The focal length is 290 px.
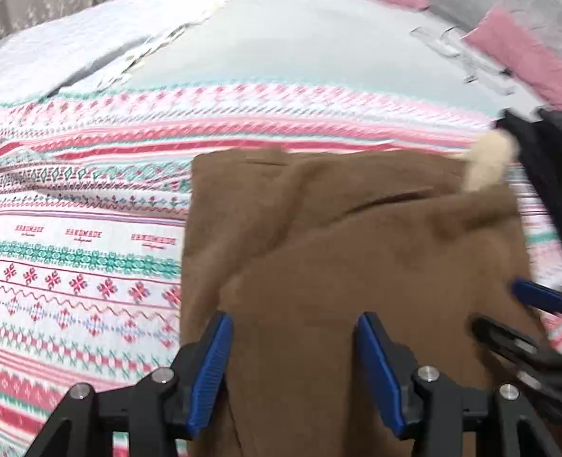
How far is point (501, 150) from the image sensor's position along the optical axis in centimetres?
22.9

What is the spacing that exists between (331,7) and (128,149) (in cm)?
93.1

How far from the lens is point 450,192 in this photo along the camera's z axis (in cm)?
20.9

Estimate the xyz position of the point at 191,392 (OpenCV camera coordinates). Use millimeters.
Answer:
(-25, 44, 68)

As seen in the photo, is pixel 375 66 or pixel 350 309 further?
pixel 375 66

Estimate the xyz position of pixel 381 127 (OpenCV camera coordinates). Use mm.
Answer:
(145, -149, 390)

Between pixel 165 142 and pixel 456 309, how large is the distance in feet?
1.066

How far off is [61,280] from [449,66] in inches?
38.64

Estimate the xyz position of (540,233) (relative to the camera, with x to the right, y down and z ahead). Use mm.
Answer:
(421, 0, 335)

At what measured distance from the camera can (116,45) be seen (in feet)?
1.559

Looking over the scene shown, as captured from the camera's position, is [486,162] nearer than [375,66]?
Yes

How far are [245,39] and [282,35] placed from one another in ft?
0.304

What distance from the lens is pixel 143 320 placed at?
0.645 ft

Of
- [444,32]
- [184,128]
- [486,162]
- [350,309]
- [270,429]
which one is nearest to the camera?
[270,429]

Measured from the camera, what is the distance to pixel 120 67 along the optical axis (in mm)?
412

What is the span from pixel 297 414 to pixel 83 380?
16.3 cm

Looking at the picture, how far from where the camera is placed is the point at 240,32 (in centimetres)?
54.3

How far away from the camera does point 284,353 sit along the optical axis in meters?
0.132

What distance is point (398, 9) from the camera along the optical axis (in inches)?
41.51

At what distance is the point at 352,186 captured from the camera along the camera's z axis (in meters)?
0.196

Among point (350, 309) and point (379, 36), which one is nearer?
point (350, 309)

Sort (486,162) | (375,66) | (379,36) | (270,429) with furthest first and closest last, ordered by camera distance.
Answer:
(379,36), (375,66), (486,162), (270,429)

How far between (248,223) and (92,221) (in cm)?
17.1
